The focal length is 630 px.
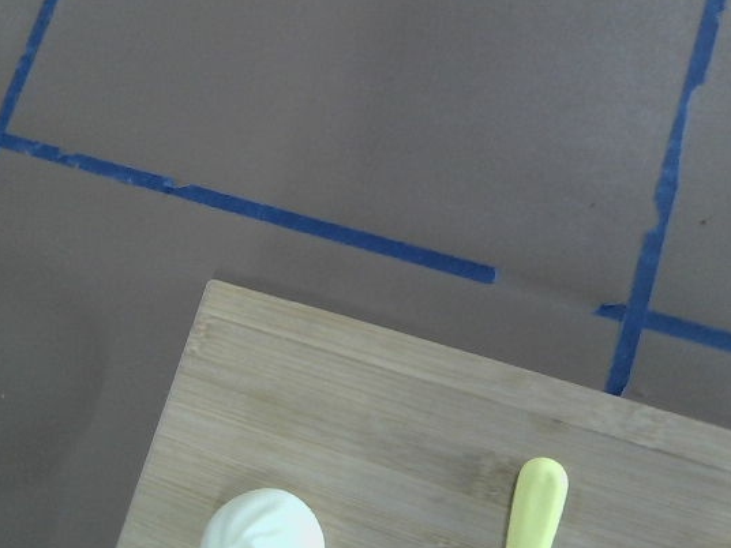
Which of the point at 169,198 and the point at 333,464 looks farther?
the point at 169,198

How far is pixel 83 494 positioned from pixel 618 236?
32.1cm

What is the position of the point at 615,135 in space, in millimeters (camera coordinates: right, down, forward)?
(135, -75, 338)

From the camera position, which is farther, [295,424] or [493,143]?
[493,143]

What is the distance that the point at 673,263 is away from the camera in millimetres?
322

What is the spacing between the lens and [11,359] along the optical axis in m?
0.372

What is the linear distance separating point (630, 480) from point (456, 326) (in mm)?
109

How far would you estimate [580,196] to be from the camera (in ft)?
1.102

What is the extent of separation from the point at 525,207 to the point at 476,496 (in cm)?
15.1

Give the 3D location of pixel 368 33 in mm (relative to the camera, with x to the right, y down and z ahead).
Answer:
(2, -143, 372)

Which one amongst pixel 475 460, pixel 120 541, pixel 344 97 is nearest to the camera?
pixel 475 460

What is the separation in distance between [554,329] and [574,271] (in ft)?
0.105

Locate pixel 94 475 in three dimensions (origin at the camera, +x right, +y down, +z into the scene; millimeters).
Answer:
(-150, 112, 351)

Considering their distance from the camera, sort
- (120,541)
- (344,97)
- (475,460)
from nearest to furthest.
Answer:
(475,460), (120,541), (344,97)

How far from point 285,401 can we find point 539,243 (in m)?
0.157

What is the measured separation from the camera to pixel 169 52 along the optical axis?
1.284 ft

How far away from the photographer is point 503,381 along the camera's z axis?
1.022 feet

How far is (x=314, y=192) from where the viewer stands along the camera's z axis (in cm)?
36.0

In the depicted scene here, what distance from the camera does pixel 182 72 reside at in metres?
0.387

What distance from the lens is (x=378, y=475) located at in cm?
31.2

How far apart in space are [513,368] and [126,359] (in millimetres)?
215

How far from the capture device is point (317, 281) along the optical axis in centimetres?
35.1

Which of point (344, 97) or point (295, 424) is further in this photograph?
point (344, 97)
